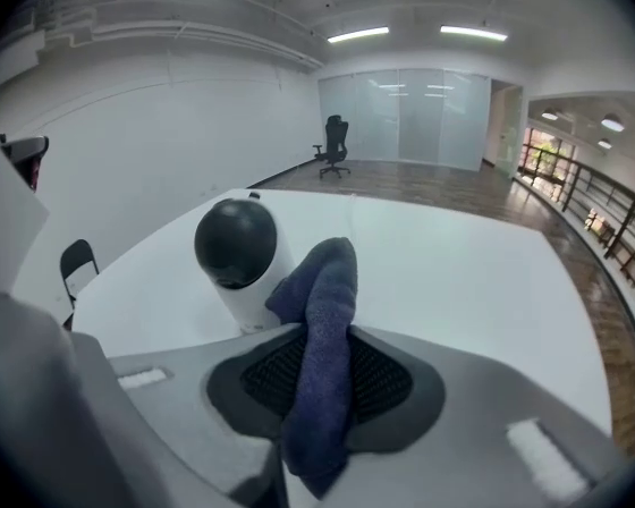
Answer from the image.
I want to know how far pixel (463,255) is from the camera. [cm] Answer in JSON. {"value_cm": 18.6}
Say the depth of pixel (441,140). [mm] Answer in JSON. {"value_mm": 2850}
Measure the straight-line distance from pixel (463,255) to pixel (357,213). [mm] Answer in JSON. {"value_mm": 189}
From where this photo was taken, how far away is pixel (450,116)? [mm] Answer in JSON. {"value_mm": 2437}
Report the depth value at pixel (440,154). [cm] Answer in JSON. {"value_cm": 305.4}
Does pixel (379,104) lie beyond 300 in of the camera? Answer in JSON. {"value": false}
